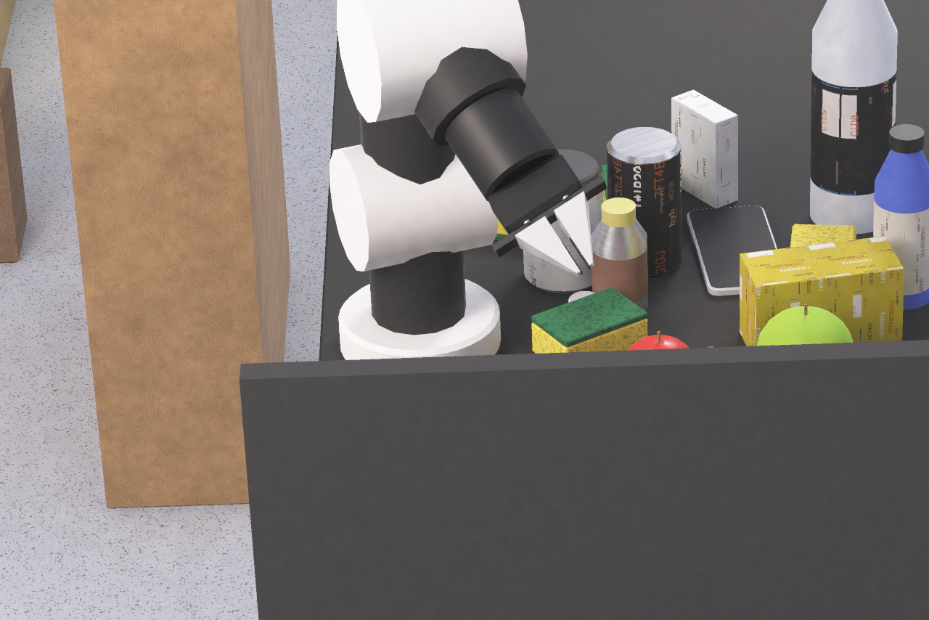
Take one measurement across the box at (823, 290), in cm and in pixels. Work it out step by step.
Real size ≈ 13.9 cm
Endpoints: (740, 293), (903, 288)
Apparent size = √((903 - 740)² + (293 - 288)²) = 163 px
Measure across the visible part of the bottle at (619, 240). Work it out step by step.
Real size ≈ 8.3 cm
Endpoints: (619, 197), (619, 292)
Apparent size = 292 - 197 = 95 px
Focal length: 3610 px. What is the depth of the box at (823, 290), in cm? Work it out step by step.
Depth = focal length · real size / apparent size = 3610 · 13.9 / 163 = 307.8 cm
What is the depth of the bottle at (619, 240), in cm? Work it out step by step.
Depth = focal length · real size / apparent size = 3610 · 8.3 / 95 = 315.4 cm
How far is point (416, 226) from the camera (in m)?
3.028
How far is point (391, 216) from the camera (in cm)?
301.9
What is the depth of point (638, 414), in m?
2.381
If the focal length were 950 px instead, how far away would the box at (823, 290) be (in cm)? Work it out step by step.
Depth = focal length · real size / apparent size = 950 · 13.9 / 163 = 81.0 cm
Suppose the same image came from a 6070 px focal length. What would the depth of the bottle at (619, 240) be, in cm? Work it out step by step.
Depth = focal length · real size / apparent size = 6070 · 8.3 / 95 = 530.3 cm
